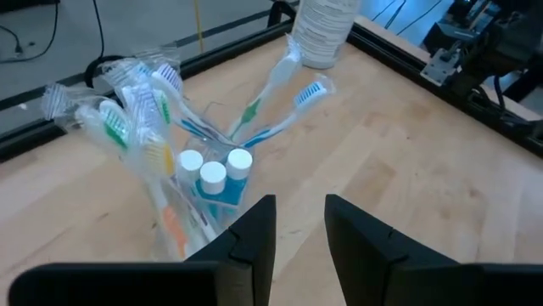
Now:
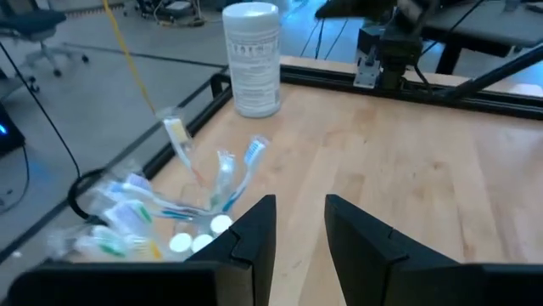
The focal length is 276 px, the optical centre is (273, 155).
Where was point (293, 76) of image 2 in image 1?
[361, 38]
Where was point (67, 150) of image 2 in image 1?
[98, 26]
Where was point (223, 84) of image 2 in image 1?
[283, 16]
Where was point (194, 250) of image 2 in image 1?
[203, 174]
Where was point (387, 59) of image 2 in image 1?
[473, 60]
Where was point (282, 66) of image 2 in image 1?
[354, 23]
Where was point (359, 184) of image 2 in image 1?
[388, 177]
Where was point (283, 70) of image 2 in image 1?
[353, 29]
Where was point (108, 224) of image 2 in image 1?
[121, 103]
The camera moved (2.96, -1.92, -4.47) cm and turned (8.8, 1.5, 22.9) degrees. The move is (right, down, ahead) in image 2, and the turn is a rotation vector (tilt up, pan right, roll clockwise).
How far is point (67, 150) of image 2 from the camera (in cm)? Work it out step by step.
Match in image 1: (98, 26)
Lens distortion: small
Without the rotation = (98, 26) rotated by (-8.8, -1.5, -22.9) degrees = (67, 148)
Disparity in y = 148 - 150 = -2 px, too small to triangulate
Depth ≈ 186.3 cm
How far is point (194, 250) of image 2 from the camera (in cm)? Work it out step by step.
Match in image 1: (203, 174)
Lens distortion: small
Without the rotation = (203, 174) rotated by (-8.8, -1.5, -22.9) degrees = (215, 245)
Disparity in x = 215 - 194 = 21 px
Pixels from centre = 215 - 273 = -58 px
Depth = (focal length * move right - pixels from centre * move ahead) / disparity = (276 * 2.96 - (-58) * (-4.47)) / 21 = (816.96 - 259.26) / 21 = 557.7 / 21 = 26.6 cm
